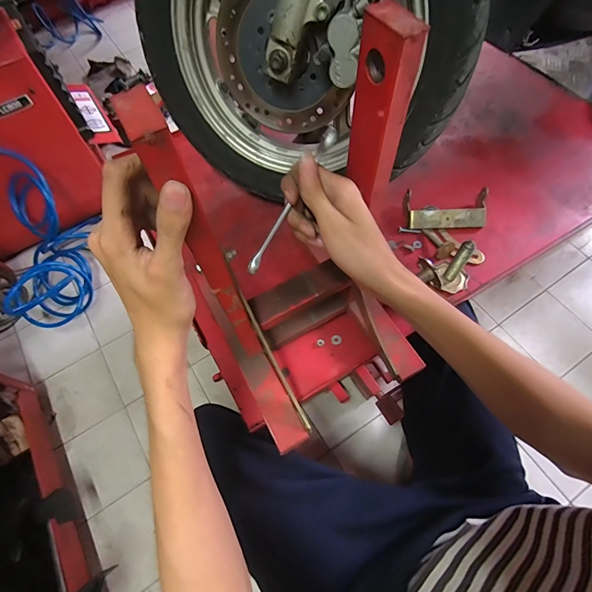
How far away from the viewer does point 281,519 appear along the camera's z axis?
0.480 metres

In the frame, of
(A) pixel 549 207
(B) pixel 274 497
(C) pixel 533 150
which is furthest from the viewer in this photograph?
(C) pixel 533 150

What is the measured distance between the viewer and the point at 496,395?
32.9 centimetres

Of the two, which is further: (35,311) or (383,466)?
(35,311)

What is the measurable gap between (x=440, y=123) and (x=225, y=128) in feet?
1.041

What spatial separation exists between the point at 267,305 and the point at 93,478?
32.73 inches

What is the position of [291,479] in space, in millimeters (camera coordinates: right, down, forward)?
(-6, 264, 509)

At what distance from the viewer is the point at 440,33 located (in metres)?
0.407

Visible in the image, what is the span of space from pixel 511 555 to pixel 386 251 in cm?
35.0

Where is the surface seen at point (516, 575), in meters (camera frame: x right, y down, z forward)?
(0.219, 0.278, 0.353)

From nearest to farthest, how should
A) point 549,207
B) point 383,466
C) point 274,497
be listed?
point 274,497 < point 549,207 < point 383,466

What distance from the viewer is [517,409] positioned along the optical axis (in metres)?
0.326

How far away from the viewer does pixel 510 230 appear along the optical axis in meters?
0.591

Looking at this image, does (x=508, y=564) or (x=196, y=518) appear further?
(x=508, y=564)

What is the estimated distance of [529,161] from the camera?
0.676 meters

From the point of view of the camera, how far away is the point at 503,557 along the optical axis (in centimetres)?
37.3

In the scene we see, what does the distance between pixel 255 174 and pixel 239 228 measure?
0.093m

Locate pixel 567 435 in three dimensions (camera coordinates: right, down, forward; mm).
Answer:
(241, 124, 315)

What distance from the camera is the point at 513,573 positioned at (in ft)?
1.171

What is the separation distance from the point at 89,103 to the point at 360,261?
1.359 meters

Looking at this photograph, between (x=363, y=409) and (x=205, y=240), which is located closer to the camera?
(x=205, y=240)

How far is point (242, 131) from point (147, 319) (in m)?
0.420

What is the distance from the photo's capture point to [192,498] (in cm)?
26.0
